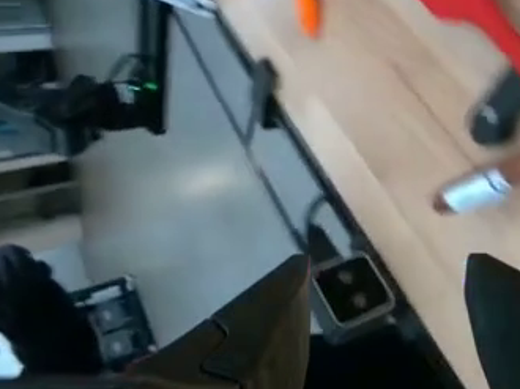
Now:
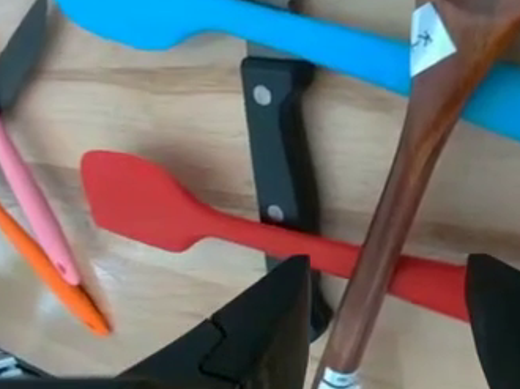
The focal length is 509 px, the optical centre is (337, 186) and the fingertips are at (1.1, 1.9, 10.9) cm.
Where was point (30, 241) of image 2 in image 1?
out of view
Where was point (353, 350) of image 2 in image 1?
out of view
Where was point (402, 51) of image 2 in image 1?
out of view
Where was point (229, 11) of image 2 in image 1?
out of view
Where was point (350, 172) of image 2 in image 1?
out of view
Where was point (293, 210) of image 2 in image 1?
out of view
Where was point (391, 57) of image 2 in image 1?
out of view
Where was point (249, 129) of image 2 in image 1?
out of view
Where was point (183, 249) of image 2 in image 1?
[446, 20]
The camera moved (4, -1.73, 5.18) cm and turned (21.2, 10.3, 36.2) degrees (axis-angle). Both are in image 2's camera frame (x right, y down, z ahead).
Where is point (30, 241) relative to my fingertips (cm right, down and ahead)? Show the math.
Match in image 1: out of view, so can't triangulate
Depth ~ 27.9 cm
Right of the camera ~ -17.0 cm
Down from the camera ~ 3.1 cm
From the fingertips = (right, down, depth) - fingertips = (-17.0, 3.1, 27.9) - (1.1, 1.9, 10.9) = (-18.1, 1.2, 17.0) cm
Between the fingers? no
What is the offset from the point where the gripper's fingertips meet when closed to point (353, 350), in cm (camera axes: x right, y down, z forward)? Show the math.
Match in image 1: out of view, so can't triangulate
Depth ~ 15.1 cm
Right of the camera = (x - centre x) * depth / focal length = (353 - 337) * 15.1 / 509 = 0.5 cm
Down from the camera = (y - centre y) * depth / focal length = (350 - 186) * 15.1 / 509 = 4.9 cm
From the fingertips = (right, down, depth) - fingertips = (0.5, 4.9, 15.1) - (1.1, 1.9, 10.9) = (-0.6, 3.0, 4.2) cm
Between the fingers? no
